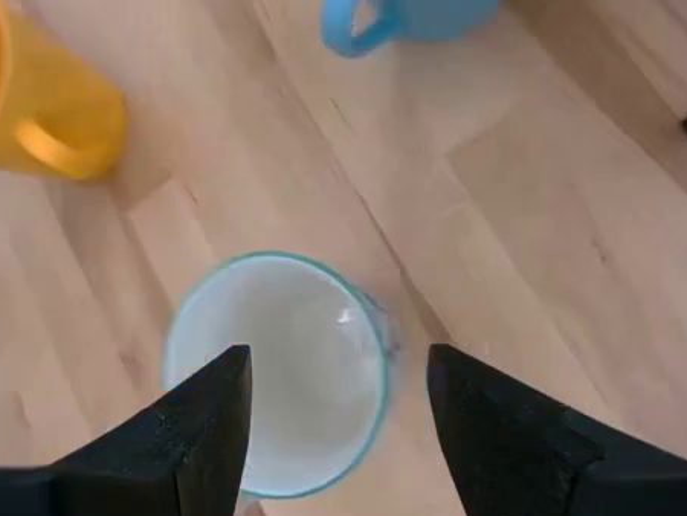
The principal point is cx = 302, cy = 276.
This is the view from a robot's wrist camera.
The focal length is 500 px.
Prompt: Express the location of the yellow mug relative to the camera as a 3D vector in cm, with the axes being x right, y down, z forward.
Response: (-14.3, -8.5, 23.8)

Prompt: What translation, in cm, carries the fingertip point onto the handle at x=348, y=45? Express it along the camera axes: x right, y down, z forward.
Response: (1.2, -11.9, 10.2)

